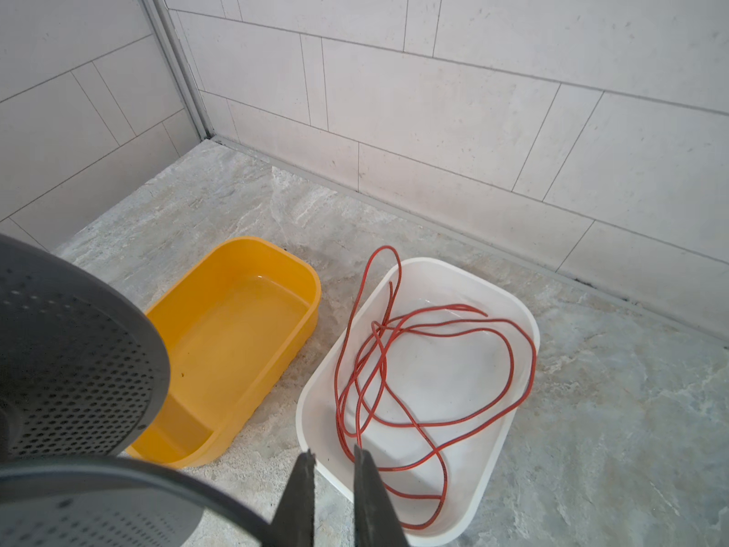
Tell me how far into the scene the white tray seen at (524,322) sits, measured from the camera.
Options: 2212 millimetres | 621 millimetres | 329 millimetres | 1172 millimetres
329 millimetres
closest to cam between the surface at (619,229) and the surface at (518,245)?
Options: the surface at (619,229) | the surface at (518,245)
the surface at (619,229)
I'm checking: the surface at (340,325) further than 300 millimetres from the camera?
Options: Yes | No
Yes
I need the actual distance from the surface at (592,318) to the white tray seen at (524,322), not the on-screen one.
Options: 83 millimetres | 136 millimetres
136 millimetres
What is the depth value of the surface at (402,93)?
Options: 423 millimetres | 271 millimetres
423 millimetres
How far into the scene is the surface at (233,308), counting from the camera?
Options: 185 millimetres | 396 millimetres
396 millimetres
